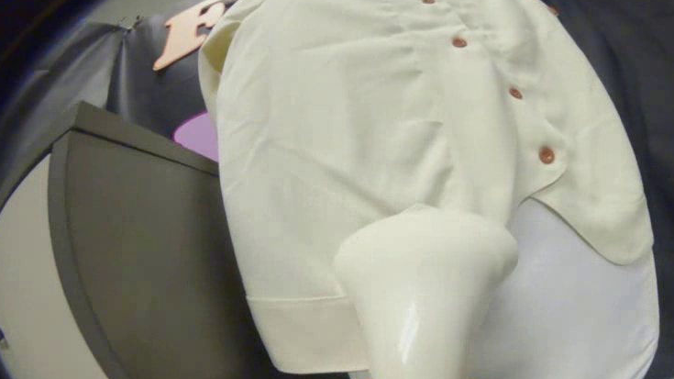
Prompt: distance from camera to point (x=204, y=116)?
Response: About 61.6 centimetres.

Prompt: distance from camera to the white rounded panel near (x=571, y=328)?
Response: About 16.4 centimetres.

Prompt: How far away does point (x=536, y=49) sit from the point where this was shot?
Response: About 25.9 centimetres.

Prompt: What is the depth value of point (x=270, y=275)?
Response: About 19.3 centimetres.

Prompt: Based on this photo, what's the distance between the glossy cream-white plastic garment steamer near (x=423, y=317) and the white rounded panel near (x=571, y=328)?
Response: About 18.1 centimetres.

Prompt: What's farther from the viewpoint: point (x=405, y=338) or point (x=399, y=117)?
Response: Point (x=399, y=117).

